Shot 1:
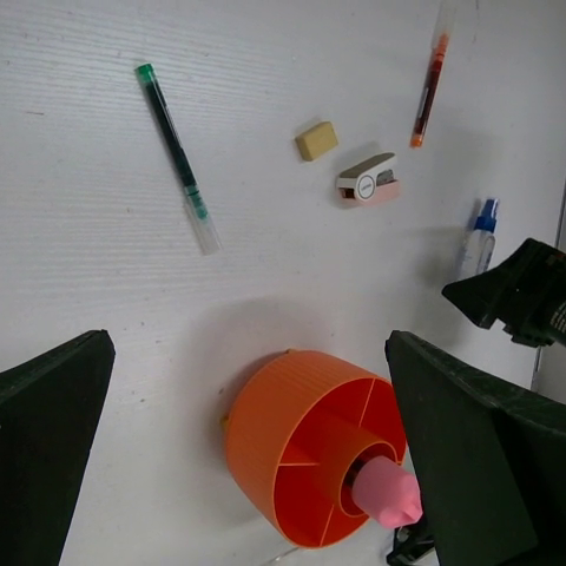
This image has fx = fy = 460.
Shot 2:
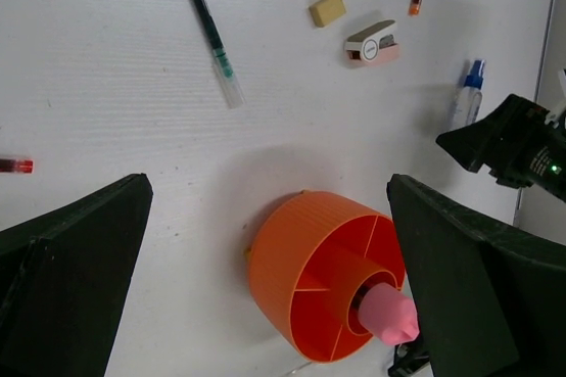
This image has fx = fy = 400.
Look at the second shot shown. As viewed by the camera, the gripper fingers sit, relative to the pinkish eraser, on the left.
